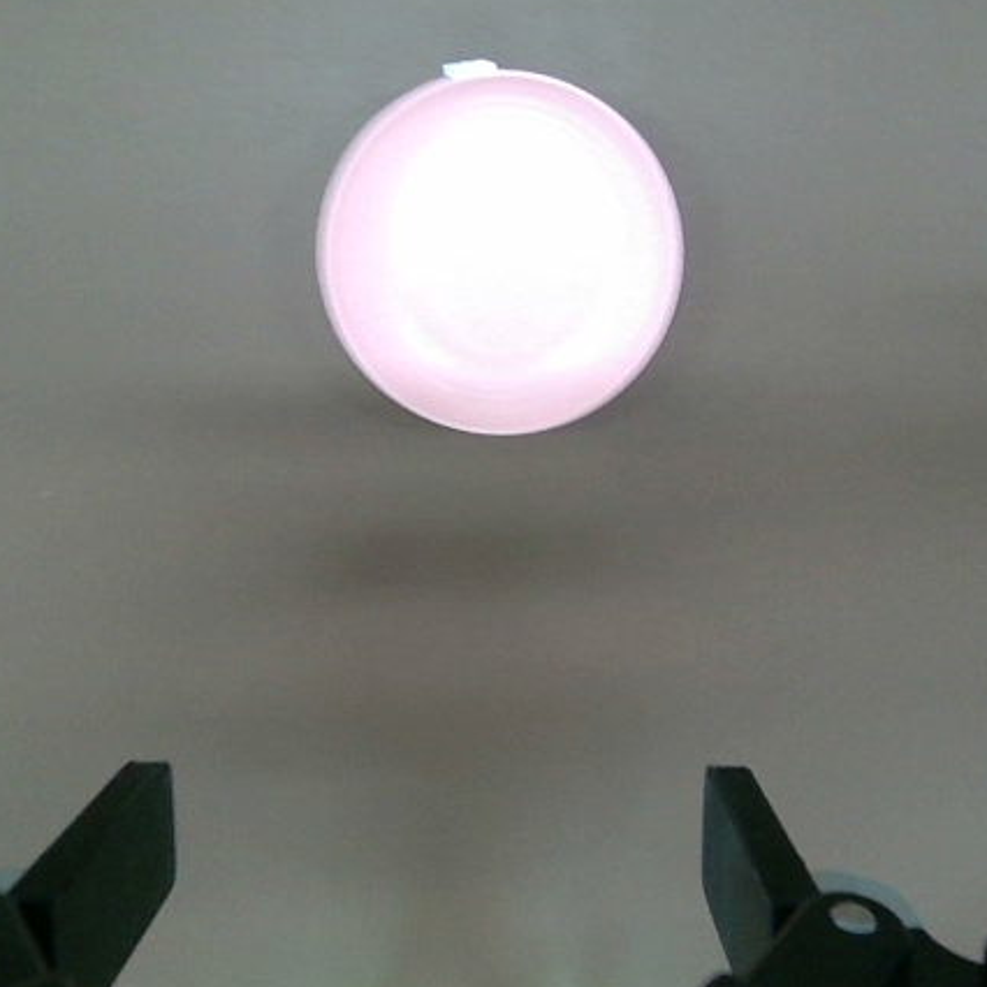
Question: Quick check: fingertips to the pink plate at (499, 237), along the approach axis, how far (mm)? Answer in a sentence.
Answer: Along the tool axis, the pink plate at (499, 237) sits beyond the tool tip by 360 mm.

Question: How far left or right of the fingertips is the pink plate at (499, 237) (mm)? Answer in a sentence.
Answer: Measured sideways from the fingers, the position of the pink plate at (499, 237) is 10 mm right.

Question: Where does the pink plate at (499, 237) lie vertically with respect to the gripper's line of approach, according to the wrist camera (mm)? Answer in a sentence.
Answer: From the hand camera's perspective, the pink plate at (499, 237) is offset from the gripper centerline by 149 mm up.

